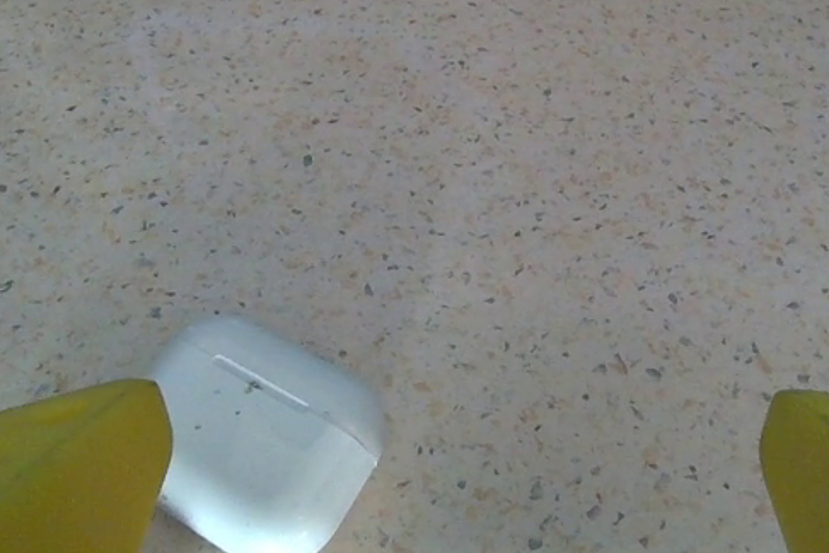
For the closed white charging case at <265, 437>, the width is 2 inches.
